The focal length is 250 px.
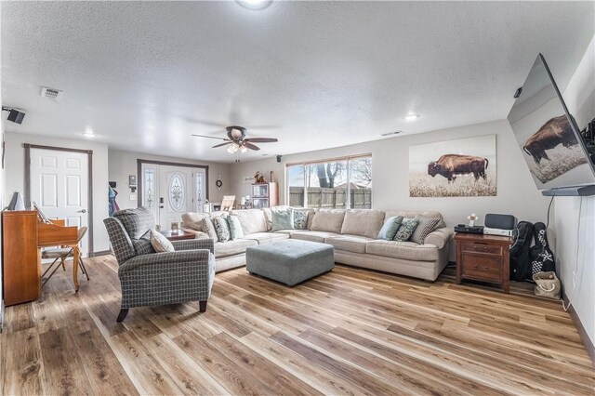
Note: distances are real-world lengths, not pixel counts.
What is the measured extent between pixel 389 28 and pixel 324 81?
82 centimetres

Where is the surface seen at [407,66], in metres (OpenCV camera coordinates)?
(0.91, -1.09, 2.11)

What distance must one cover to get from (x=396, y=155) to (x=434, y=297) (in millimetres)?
2641

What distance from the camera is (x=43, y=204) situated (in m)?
4.37

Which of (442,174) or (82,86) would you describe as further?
(442,174)

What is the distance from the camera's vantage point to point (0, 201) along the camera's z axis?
9.07 ft

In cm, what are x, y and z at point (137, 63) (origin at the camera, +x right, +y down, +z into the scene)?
(-128, -107, 203)

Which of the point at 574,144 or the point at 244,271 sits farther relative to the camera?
the point at 244,271

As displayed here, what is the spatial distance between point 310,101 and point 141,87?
1.71m

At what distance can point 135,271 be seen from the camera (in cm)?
231

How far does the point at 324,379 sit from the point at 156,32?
2.45m

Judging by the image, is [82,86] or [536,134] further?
[82,86]

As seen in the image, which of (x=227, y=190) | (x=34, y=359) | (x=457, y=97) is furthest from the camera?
(x=227, y=190)

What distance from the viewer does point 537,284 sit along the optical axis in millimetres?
2822

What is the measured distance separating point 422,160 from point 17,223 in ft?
18.0

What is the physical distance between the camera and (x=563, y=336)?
2031 mm

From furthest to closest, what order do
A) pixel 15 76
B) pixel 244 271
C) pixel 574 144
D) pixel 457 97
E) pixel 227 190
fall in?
1. pixel 227 190
2. pixel 244 271
3. pixel 457 97
4. pixel 15 76
5. pixel 574 144

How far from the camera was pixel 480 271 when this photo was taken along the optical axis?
312 cm

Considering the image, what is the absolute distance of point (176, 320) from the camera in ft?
7.71

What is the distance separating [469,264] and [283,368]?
2.72 meters

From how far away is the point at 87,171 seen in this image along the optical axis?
4.83 meters

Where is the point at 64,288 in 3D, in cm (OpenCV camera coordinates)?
(-290, 113, 317)

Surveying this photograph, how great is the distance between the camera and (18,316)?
7.96ft
